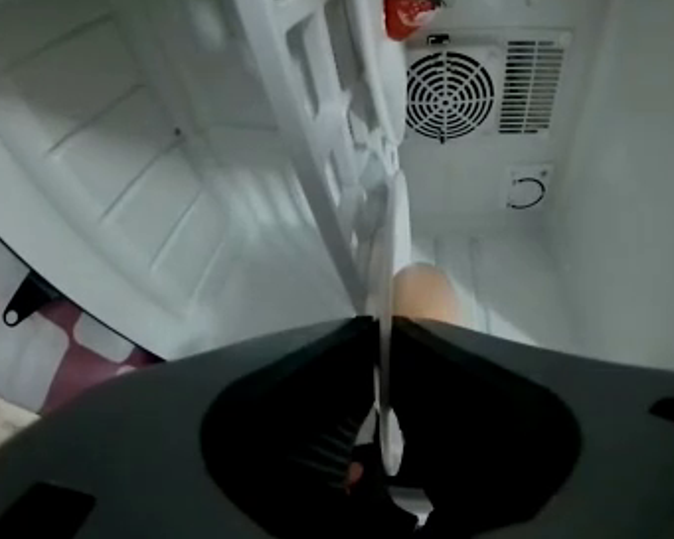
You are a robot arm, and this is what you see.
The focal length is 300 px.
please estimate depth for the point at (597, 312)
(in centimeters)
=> Approx. 21.1 centimeters
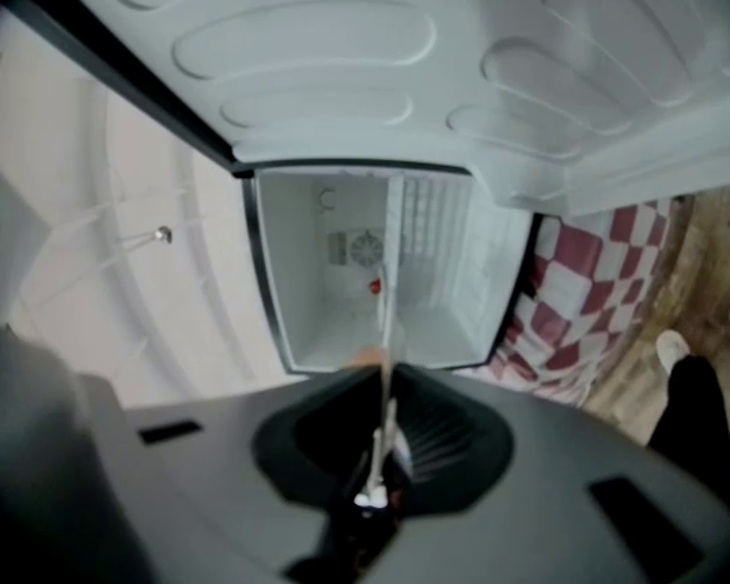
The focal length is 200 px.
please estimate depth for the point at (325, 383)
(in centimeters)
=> Approx. 8.5 centimeters
